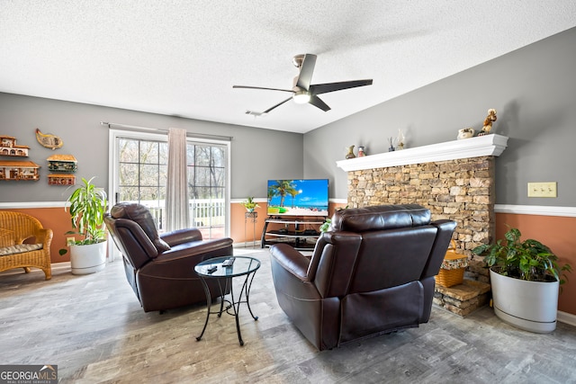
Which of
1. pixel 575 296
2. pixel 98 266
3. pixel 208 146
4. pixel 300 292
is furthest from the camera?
pixel 208 146

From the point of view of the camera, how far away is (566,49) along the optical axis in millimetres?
2148

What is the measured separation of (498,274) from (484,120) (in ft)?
5.04

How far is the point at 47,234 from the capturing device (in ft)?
10.4

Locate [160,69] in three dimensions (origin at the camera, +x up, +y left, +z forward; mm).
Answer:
(1372, 1427, 2771)

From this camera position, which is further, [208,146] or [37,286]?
[208,146]

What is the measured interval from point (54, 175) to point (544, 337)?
5811 mm

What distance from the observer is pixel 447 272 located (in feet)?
7.89

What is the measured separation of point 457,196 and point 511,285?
1021 mm

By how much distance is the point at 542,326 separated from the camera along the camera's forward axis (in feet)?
6.51

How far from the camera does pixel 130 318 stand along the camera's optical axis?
7.27 feet

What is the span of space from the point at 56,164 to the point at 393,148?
16.0ft

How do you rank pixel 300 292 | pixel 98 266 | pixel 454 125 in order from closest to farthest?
pixel 300 292 < pixel 454 125 < pixel 98 266

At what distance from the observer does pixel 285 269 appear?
1.91m

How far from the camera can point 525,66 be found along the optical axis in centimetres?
238

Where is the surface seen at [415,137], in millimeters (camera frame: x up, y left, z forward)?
(748, -1735, 3369)

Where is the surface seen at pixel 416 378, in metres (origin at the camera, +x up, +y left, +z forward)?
(-1.14, -0.78, 1.51)

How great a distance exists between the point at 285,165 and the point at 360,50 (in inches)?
129

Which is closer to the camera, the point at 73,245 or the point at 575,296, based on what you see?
the point at 575,296

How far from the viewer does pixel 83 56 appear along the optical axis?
2.49m

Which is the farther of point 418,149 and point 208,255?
point 418,149

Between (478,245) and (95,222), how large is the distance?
4760mm

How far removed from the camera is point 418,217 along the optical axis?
1.72 metres
